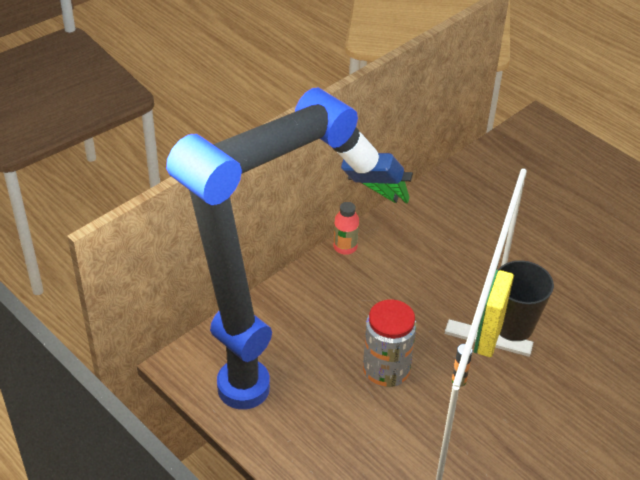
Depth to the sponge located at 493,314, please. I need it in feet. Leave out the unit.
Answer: 5.2
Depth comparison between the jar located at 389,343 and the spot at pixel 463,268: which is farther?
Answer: spot at pixel 463,268
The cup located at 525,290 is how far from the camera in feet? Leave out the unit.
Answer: 5.7
